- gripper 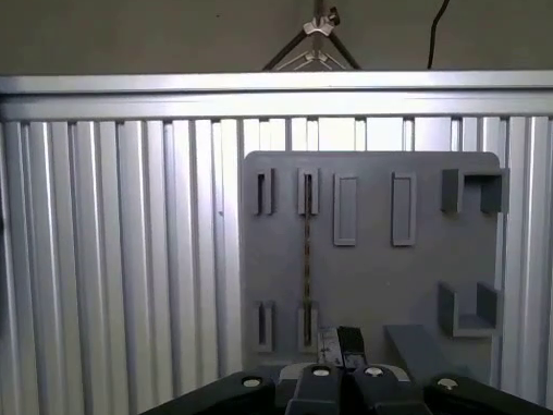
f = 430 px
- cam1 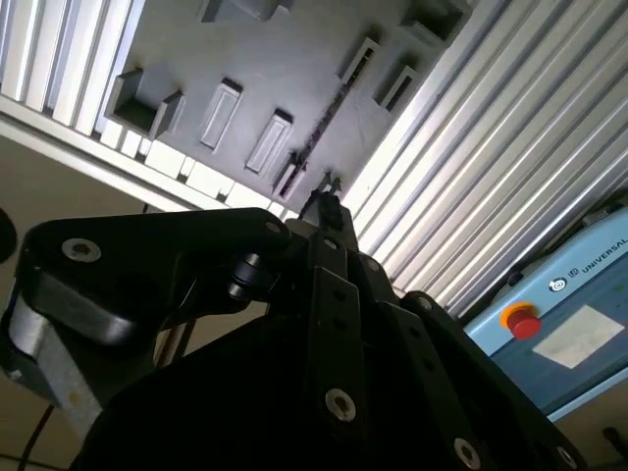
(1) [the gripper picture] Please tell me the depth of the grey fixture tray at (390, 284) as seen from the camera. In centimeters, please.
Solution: 34.8 centimeters
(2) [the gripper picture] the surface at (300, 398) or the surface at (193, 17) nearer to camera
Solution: the surface at (300, 398)
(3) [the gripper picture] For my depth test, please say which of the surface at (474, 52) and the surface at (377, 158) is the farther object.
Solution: the surface at (474, 52)
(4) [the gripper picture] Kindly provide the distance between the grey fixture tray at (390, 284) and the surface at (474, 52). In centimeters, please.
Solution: 95.4 centimeters
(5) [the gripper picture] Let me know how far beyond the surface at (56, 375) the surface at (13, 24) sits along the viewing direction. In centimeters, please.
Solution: 79.5 centimeters
